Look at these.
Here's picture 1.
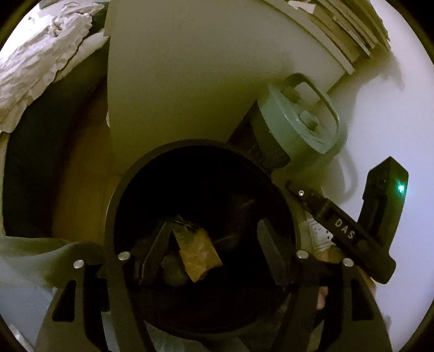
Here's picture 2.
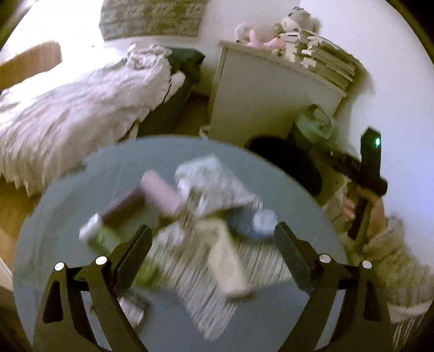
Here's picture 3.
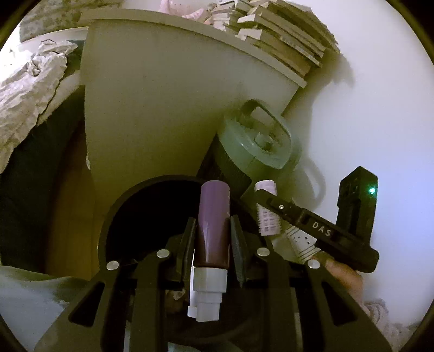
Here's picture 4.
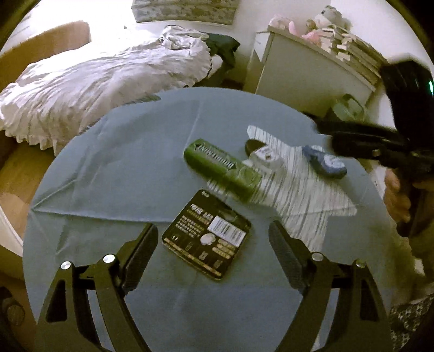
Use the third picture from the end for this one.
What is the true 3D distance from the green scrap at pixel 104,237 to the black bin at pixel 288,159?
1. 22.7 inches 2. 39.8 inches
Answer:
1. 22.7 inches
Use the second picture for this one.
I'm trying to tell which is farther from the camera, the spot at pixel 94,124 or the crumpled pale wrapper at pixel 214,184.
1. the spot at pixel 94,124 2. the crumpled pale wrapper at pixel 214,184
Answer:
1. the spot at pixel 94,124
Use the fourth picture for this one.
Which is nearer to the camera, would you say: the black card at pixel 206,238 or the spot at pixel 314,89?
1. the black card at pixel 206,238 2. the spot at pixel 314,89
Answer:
1. the black card at pixel 206,238
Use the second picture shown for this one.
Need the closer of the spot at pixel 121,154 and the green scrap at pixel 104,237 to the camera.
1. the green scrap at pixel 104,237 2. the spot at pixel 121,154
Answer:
1. the green scrap at pixel 104,237
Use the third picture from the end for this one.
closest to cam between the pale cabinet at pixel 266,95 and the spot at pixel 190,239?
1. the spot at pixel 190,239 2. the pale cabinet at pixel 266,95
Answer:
1. the spot at pixel 190,239
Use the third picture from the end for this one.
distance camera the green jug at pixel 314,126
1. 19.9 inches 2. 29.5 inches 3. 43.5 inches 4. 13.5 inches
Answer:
1. 19.9 inches
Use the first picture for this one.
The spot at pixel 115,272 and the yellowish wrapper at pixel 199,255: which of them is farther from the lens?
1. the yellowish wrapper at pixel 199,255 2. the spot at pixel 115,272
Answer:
1. the yellowish wrapper at pixel 199,255
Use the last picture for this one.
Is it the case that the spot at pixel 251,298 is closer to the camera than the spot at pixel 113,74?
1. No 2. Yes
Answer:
2. Yes
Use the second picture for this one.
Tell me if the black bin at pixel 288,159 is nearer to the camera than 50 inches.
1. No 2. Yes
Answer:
2. Yes
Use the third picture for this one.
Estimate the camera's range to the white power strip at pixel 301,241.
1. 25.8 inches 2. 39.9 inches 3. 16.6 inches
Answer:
3. 16.6 inches
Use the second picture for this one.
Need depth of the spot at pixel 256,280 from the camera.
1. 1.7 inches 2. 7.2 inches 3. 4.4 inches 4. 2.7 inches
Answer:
2. 7.2 inches
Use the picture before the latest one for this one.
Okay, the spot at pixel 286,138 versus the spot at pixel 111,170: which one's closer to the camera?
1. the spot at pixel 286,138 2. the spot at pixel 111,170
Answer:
1. the spot at pixel 286,138
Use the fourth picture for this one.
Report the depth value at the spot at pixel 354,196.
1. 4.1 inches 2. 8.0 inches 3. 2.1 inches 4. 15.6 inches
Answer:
2. 8.0 inches
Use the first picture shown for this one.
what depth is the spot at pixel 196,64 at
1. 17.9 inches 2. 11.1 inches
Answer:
2. 11.1 inches
